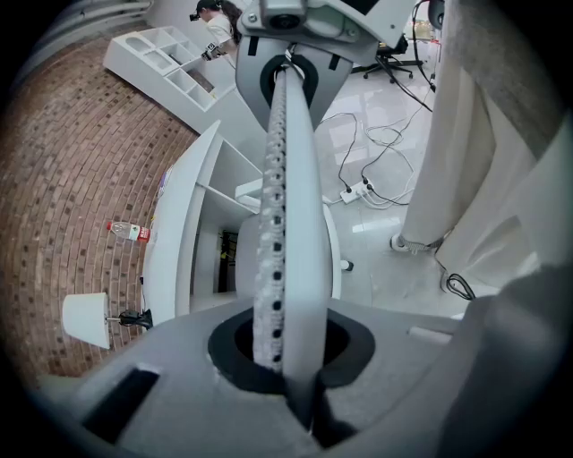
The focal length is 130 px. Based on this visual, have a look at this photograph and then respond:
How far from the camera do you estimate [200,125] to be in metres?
1.008

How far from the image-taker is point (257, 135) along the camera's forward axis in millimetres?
1223

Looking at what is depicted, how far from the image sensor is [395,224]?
2.253 feet

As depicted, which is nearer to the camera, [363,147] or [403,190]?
[403,190]

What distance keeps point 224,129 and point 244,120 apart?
237 millimetres

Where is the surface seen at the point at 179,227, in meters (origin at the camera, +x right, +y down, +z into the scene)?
(-0.343, 0.005, 0.366)

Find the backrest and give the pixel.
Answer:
(246, 257)

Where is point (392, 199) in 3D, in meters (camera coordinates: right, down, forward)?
(0.667, -0.171, 0.722)

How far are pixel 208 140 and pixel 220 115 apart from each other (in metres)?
0.834

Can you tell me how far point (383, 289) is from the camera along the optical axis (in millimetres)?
622

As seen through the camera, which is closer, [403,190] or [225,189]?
[403,190]

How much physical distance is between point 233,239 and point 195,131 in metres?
1.209

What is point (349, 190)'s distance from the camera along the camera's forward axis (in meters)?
0.850

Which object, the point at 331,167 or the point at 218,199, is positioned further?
the point at 331,167

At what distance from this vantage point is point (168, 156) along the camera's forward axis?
34.05 inches

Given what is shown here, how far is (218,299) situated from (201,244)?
38.1 cm

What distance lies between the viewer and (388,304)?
58.4 cm

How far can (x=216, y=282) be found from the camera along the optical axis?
1.072 m
